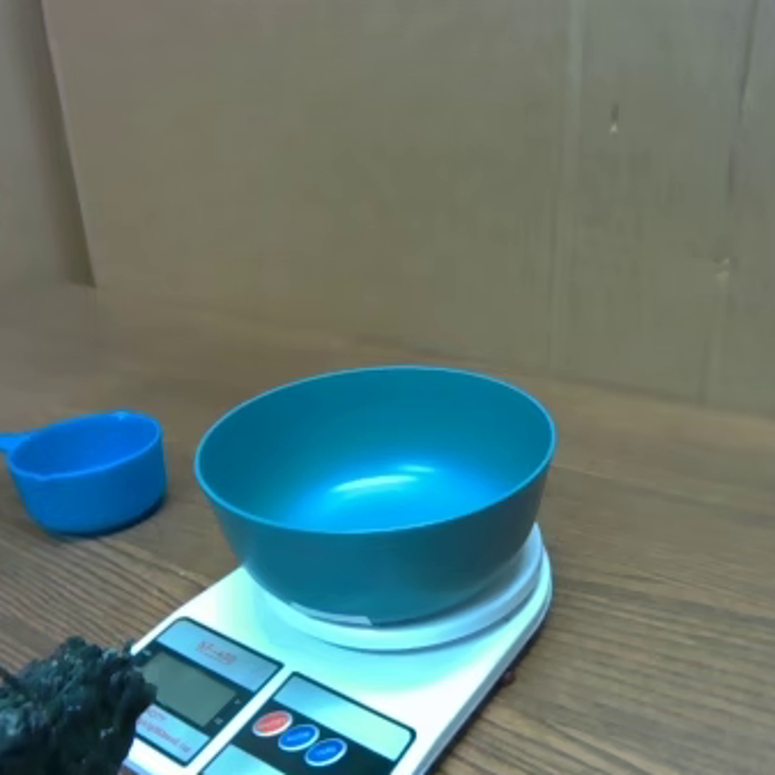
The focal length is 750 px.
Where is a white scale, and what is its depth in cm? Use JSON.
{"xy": [307, 716], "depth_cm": 30.7}
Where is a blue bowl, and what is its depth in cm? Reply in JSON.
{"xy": [373, 470], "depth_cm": 43.2}
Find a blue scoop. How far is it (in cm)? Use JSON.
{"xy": [102, 502], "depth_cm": 44.6}
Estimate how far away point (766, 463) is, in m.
0.55
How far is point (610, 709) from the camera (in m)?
0.33
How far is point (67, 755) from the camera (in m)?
0.08
